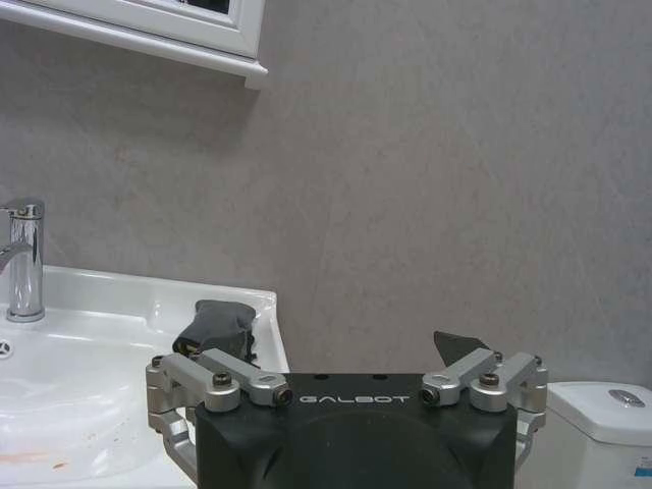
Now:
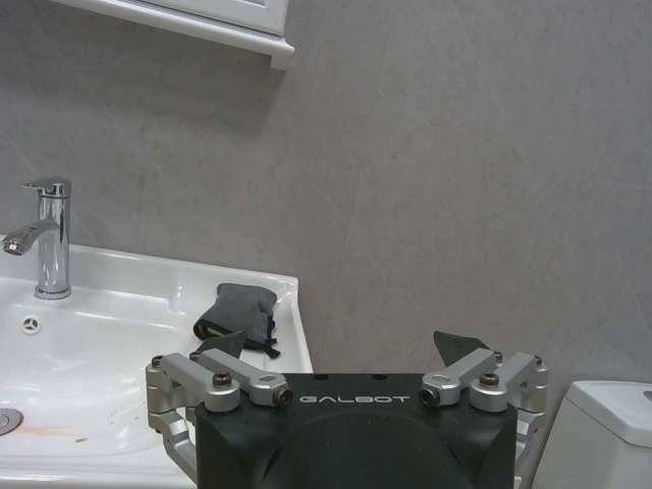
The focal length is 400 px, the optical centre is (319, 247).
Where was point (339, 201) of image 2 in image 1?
[315, 216]
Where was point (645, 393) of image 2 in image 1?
[610, 392]
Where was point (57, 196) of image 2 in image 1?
[30, 217]
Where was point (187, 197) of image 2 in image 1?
[164, 215]
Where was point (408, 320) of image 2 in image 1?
[385, 330]
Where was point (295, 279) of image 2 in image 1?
[274, 294]
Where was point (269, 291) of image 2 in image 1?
[247, 307]
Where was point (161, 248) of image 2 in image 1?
[138, 266]
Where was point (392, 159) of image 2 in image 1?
[365, 174]
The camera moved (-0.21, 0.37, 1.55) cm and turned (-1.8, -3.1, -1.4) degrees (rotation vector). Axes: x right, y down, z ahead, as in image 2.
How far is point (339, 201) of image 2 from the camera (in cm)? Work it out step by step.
Match in image 1: (315, 216)
Lens distortion: small
Without the rotation = (315, 216) rotated by (1.8, 3.1, 1.4) degrees = (338, 203)
Parallax in y = 203 - 201 = 2 px, too small to triangulate
Depth by eye ≈ 74.9 cm
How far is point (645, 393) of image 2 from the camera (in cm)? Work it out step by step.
Match in image 1: (610, 392)
Lens distortion: small
Without the rotation = (610, 392) rotated by (1.8, 3.1, 1.4) degrees = (637, 391)
Parallax in x = 637 - 645 = -8 px, too small to triangulate
Depth by eye ≈ 88.2 cm
